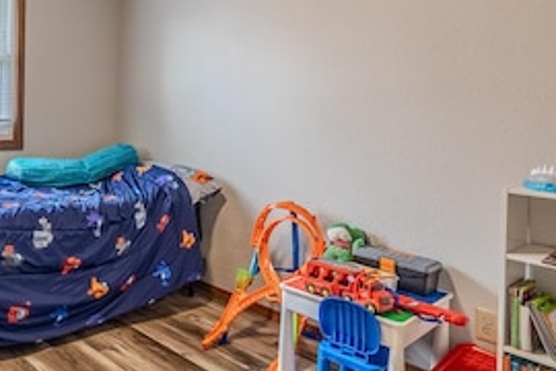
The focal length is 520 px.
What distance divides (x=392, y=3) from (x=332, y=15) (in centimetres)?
29

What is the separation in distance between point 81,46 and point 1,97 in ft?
2.32

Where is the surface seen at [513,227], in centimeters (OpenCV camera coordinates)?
(77, 12, 216)

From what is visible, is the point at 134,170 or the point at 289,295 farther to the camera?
the point at 134,170

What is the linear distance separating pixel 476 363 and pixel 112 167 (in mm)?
2039

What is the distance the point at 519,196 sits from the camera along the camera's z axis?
7.09 feet

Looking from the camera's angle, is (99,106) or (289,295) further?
(99,106)

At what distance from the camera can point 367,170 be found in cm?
263

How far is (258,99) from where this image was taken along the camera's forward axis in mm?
2944

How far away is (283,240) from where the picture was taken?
2.99m

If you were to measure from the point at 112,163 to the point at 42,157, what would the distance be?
1.69ft

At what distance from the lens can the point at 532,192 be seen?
203 centimetres

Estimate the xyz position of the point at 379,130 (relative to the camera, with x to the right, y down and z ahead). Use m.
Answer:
(0.42, -0.27, 2.57)

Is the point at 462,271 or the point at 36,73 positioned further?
the point at 36,73

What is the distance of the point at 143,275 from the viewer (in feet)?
9.12

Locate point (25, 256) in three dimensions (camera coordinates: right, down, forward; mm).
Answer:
(-1127, 329, 2190)

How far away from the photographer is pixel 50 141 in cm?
327

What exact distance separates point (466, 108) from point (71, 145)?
7.86 ft

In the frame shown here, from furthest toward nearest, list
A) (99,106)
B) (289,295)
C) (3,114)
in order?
(99,106), (3,114), (289,295)

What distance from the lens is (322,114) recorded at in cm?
272

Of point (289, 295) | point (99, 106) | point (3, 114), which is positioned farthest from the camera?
point (99, 106)

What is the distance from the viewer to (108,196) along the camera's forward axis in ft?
8.74

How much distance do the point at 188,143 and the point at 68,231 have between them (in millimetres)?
1138
